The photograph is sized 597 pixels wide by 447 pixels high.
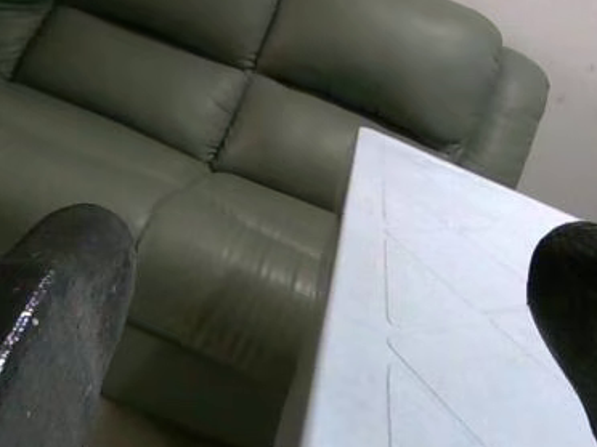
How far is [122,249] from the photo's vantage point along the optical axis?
9.5 cm

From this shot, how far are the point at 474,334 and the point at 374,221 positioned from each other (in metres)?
0.154

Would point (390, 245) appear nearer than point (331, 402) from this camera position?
No

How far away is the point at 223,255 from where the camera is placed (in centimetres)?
101.5

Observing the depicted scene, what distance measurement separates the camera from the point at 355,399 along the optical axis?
0.286 m

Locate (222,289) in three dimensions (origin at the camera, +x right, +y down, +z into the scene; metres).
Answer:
(-0.117, 0.100, 1.002)

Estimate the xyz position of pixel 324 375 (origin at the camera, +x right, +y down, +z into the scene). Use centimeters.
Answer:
(1.2, 6.8, 29.5)

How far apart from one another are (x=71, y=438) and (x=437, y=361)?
0.289 m

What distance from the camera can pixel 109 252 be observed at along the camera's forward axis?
90 mm

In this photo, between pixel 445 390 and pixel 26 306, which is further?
pixel 445 390

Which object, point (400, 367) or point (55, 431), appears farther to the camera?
point (400, 367)

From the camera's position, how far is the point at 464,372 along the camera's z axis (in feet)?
1.135

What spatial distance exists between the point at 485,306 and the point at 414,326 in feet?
0.296

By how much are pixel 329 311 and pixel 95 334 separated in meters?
0.276

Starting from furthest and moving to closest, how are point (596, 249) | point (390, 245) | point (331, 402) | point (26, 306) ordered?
point (390, 245) > point (331, 402) > point (596, 249) > point (26, 306)

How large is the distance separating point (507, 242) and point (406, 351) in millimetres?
312

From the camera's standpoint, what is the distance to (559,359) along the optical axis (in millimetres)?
100

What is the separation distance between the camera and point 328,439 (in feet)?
0.834

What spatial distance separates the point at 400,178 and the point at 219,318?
17.75 inches

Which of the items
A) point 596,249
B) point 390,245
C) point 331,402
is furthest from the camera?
point 390,245

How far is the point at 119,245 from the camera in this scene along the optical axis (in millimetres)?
94

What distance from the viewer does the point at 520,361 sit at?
1.257ft

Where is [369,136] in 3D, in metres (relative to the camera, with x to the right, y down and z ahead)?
(0.084, -0.102, 0.768)
